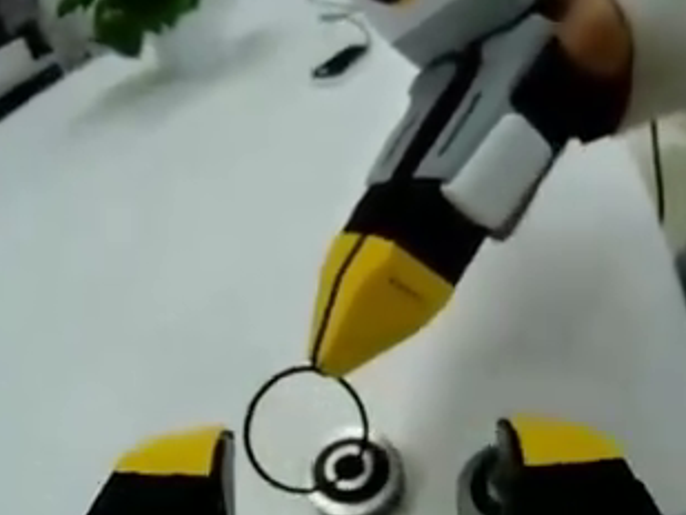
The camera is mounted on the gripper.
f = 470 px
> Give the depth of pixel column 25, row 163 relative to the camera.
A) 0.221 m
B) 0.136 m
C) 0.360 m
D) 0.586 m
D)
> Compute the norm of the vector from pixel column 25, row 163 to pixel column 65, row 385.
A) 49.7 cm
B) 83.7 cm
A)
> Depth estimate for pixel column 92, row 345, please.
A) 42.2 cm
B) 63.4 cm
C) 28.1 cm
C)
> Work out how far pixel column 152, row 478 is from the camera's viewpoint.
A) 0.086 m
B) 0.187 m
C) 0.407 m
A)
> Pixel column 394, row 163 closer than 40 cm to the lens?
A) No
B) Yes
B)
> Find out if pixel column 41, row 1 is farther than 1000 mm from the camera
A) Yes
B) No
A)
